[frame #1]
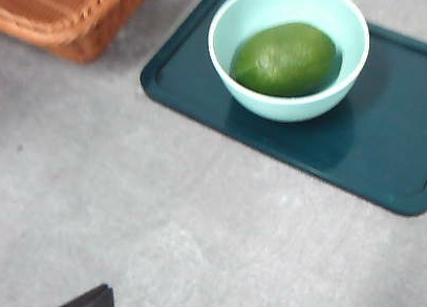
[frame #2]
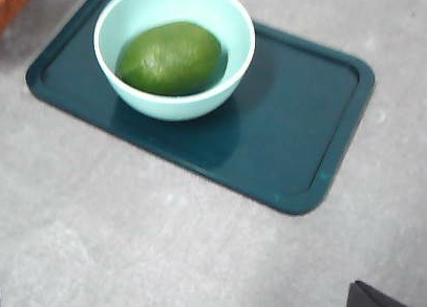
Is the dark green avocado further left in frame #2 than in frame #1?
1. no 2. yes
2. yes
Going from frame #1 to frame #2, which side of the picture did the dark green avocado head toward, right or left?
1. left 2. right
1. left
